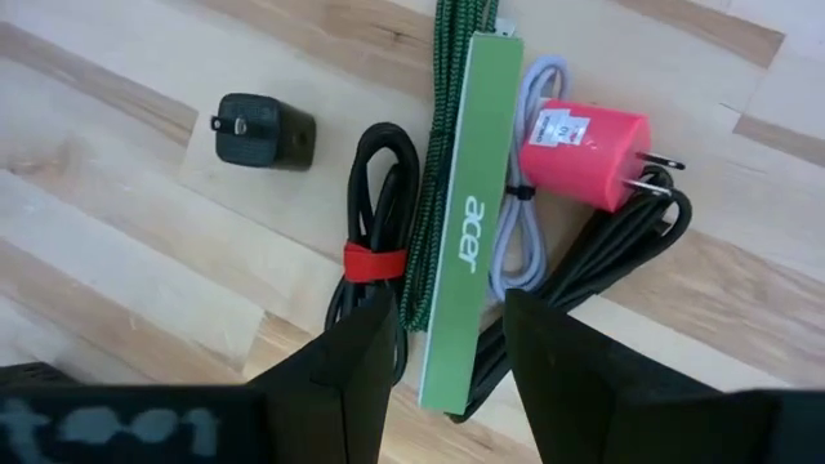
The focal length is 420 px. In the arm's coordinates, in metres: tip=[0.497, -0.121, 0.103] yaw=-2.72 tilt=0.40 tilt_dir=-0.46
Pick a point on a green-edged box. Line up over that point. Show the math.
Green-edged box: at (459, 226)
Where the gripper would land: (464, 296)
Gap right in the image: about -0.001 m
Gap up in the image: about 0.021 m
Image right, in the arm's axes = (cos(yaw), sin(yaw)) = (cos(-2.72), sin(-2.72)) = (-0.912, -0.409)
Image up, in the arm's axes = (-sin(yaw), cos(yaw)) = (0.409, -0.912)
Move = gap right * image right + gap up * image up = -0.001 * (-0.912, -0.409) + 0.021 * (0.409, -0.912) = (0.010, -0.019) m
Target = tip + move = (0.497, -0.121) + (0.010, -0.019) = (0.507, -0.140) m
Distance to move = sqrt(0.010^2 + (-0.019)^2) = 0.021 m
Already lined up (within 0.02 m)? 0.021 >= 0.02, so no
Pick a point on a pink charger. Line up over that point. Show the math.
Pink charger: at (583, 152)
Where the gripper would land: (464, 296)
Gap right in the image: about 0.039 m
Gap up in the image: about 0.048 m
Image right, in the arm's axes = (cos(yaw), sin(yaw)) = (cos(-2.72), sin(-2.72)) = (-0.912, -0.409)
Image up, in the arm's axes = (-sin(yaw), cos(yaw)) = (0.409, -0.912)
Move = gap right * image right + gap up * image up = 0.039 * (-0.912, -0.409) + 0.048 * (0.409, -0.912) = (-0.016, -0.060) m
Target = tip + move = (0.497, -0.121) + (-0.016, -0.060) = (0.481, -0.181) m
Distance to move = sqrt((-0.016)^2 + (-0.060)^2) = 0.062 m
Already lined up (within 0.02 m)? 0.062 >= 0.02, so no
